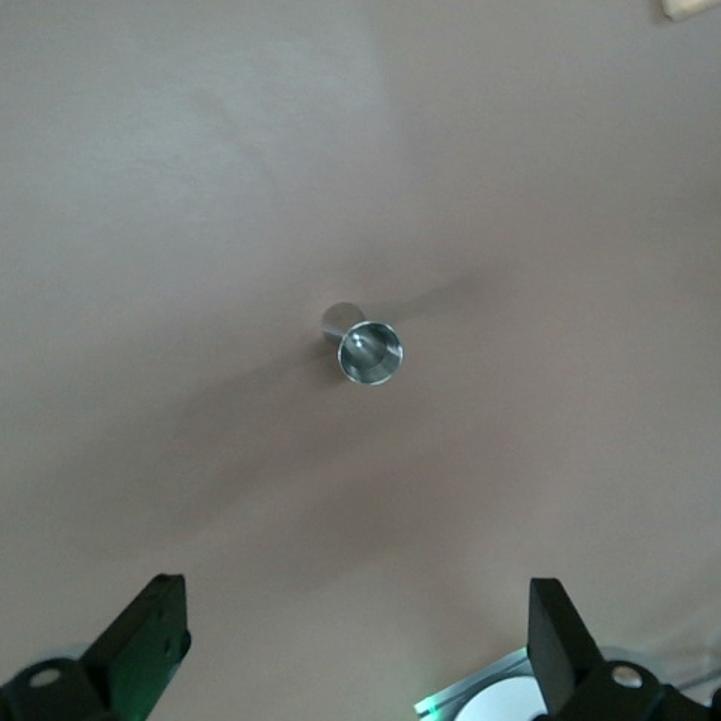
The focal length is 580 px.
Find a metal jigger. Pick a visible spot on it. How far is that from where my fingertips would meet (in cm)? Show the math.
Where the fingertips would meet: at (360, 587), depth ≈ 16.4 cm
Metal jigger: at (370, 349), depth ≈ 44.0 cm
Ahead = object depth - fingertip depth = 44.0 - 16.4 = 27.6 cm
Right of the fingertips ≈ -1.0 cm
Down from the fingertips ≈ -7.6 cm
Distance = sqrt(ahead^2 + right^2 + down^2) = sqrt(27.6^2 + (-1.0)^2 + (-7.6)^2) = 28.6 cm
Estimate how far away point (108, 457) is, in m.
0.503
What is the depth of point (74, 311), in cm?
46.5
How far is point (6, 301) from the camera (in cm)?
45.0
